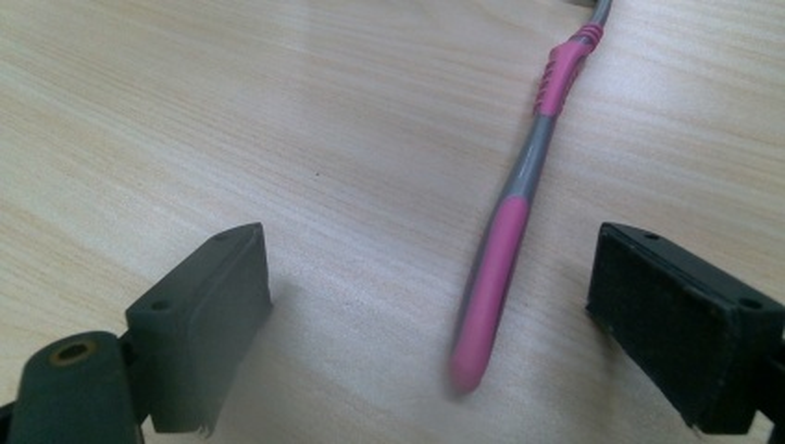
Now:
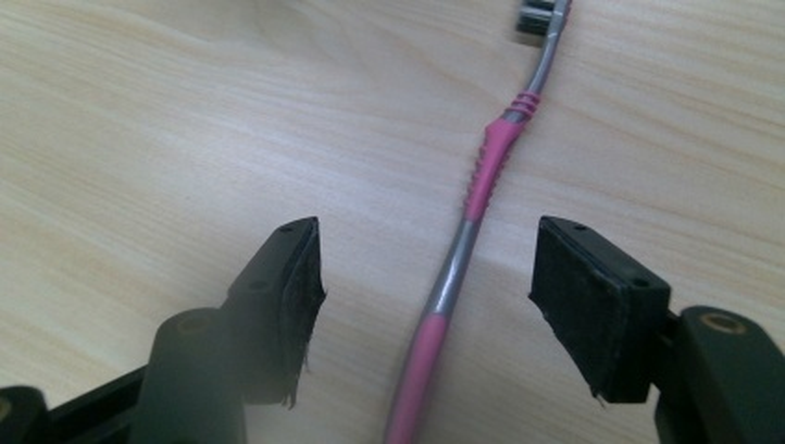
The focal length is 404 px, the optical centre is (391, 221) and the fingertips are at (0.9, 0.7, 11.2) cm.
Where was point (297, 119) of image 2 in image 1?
[360, 45]
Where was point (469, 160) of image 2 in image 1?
[532, 84]
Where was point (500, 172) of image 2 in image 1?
[568, 93]
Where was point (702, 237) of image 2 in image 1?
out of view
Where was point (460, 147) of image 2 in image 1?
[522, 75]
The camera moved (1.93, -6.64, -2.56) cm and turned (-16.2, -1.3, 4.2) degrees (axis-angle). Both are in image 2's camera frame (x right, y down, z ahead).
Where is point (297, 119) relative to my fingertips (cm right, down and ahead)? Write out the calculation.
Match in image 1: (360, 45)
Lens distortion: small
With the camera's turn undone = (360, 45) rotated by (16.2, 1.3, -4.2) degrees = (344, -111)
Shift in y = -111 - 119 = -230 px
Pixels from centre = -111 - 221 = -332 px
Depth = (focal length · move down - pixels from centre · move ahead) / shift = (404 · (-6.64) - (-332) · (-2.56)) / (-230) = (-2682.56 - 849.92) / (-230) = -3532.48 / (-230) = 15.4 cm
Right of the camera = (x - centre x) · depth / focal length = (297 - 391) · 15.4 / 404 = -3.6 cm
Down from the camera = (y - centre y) · depth / focal length = (119 - 221) · 15.4 / 404 = -3.9 cm
Offset = (right, down, depth) - fingertips = (-3.6, -3.9, 15.4) - (0.9, 0.7, 11.2) = (-4.5, -4.6, 4.2) cm
Is that point where the fingertips would close? no
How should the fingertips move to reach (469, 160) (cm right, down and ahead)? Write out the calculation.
Match in image 1: (532, 84)
Lens distortion: small
With the camera's turn undone = (532, 84) rotated by (16.2, 1.3, -4.2) degrees = (549, -76)
Shift in y = -76 - 160 = -236 px
Pixels from centre = -76 - 221 = -297 px
Depth = (focal length · move down - pixels from centre · move ahead) / shift = (404 · (-6.64) - (-297) · (-2.56)) / (-236) = (-2682.56 - 760.32) / (-236) = -3442.88 / (-236) = 14.6 cm
Right of the camera = (x - centre x) · depth / focal length = (469 - 391) · 14.6 / 404 = 2.8 cm
Down from the camera = (y - centre y) · depth / focal length = (160 - 221) · 14.6 / 404 = -2.2 cm
Offset = (right, down, depth) - fingertips = (2.8, -2.2, 14.6) - (0.9, 0.7, 11.2) = (1.9, -2.9, 3.4) cm
Is that point where the fingertips would close? no
